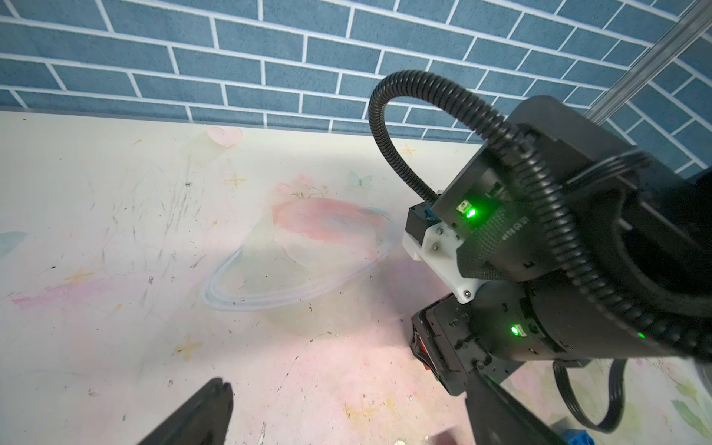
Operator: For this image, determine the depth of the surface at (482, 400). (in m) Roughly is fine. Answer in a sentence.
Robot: The estimated depth of the surface at (482, 400) from the camera is 0.08 m.
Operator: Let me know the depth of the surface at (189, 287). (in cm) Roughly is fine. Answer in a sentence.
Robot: The depth of the surface at (189, 287) is 27 cm.
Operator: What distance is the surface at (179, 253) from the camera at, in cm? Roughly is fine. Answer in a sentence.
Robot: The estimated depth of the surface at (179, 253) from the camera is 29 cm.
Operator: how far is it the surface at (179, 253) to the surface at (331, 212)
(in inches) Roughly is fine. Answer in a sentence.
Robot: The surface at (331, 212) lies at a distance from the surface at (179, 253) of about 8 in.
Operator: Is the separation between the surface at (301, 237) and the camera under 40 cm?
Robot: Yep
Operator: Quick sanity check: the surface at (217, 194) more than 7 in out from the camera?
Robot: Yep
